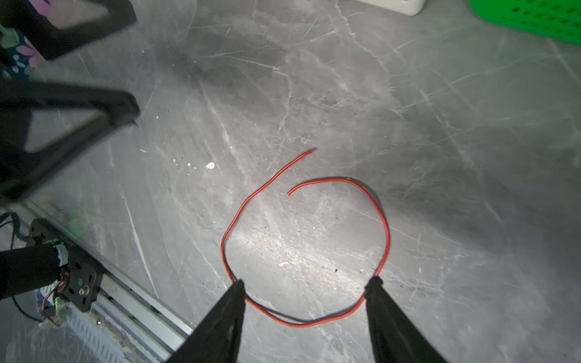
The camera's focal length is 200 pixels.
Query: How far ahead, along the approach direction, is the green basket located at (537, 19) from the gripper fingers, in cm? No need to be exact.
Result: 12 cm
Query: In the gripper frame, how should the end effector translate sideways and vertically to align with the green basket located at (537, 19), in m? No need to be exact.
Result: right by 0.17 m; up by 0.12 m
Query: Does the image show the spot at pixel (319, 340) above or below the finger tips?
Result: below
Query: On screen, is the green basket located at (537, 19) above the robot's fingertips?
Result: yes
